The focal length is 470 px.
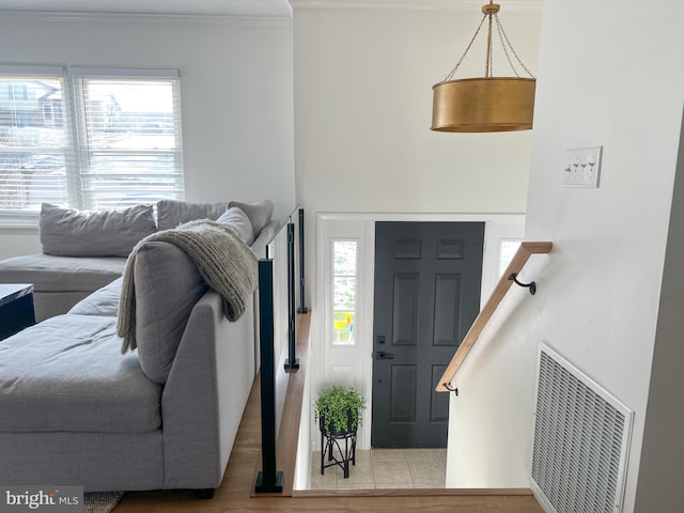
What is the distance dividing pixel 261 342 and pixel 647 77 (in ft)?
4.39

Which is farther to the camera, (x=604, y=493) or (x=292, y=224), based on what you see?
(x=292, y=224)

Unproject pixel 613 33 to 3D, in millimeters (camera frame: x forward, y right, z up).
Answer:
(1292, 749, 614)

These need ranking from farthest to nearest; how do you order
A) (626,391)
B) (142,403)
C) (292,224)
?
(292,224) → (142,403) → (626,391)

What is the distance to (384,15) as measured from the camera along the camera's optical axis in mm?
3535

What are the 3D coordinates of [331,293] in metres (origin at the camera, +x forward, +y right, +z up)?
(3.87, -0.08, -0.30)

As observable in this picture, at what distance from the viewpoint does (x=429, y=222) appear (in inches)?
150

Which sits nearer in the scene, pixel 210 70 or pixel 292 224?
pixel 292 224

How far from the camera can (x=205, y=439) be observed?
5.07 ft

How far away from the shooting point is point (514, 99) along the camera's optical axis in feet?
6.31

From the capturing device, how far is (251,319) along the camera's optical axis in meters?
2.18

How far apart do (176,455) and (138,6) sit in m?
3.69

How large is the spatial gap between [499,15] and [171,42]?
2710 mm

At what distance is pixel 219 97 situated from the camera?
414cm

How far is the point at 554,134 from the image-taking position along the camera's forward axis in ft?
5.43

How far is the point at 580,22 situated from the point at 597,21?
11 cm

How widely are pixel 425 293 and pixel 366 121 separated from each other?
147 cm

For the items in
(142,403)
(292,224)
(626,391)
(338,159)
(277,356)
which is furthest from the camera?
(338,159)

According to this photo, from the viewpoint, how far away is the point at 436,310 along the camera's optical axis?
3.92 metres

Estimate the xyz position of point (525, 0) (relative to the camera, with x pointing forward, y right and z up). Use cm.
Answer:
(345, 135, 188)

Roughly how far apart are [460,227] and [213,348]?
9.06 ft

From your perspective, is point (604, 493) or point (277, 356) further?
point (277, 356)

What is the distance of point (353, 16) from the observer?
139 inches
